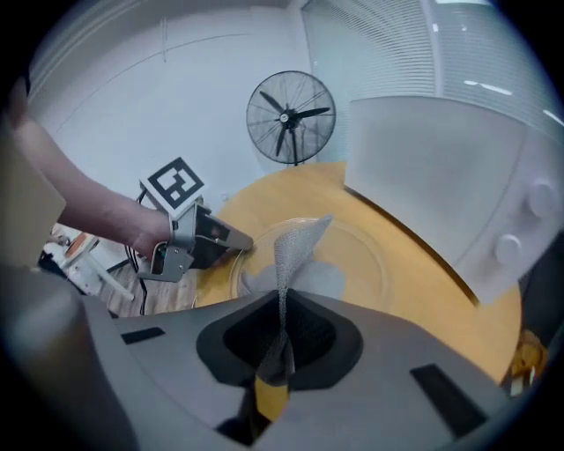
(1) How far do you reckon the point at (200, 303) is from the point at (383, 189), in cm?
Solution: 43.0 centimeters
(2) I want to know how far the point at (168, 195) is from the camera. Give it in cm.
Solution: 12.2 centimeters
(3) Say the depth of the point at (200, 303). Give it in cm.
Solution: 17.6 centimeters
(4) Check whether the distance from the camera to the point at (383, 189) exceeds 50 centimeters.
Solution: no
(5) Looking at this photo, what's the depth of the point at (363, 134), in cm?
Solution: 25.6 centimeters
